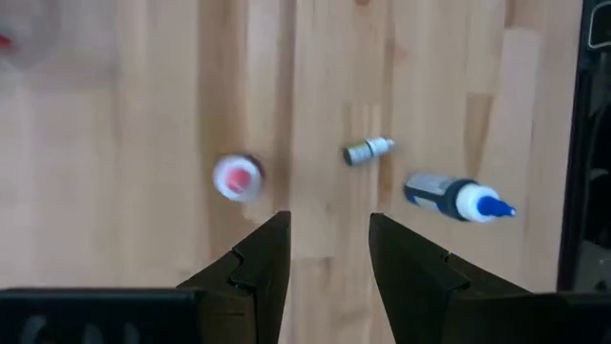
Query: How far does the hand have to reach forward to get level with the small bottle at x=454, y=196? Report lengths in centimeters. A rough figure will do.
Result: 13
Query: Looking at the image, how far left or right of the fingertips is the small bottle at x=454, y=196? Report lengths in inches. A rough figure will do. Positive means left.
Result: -4
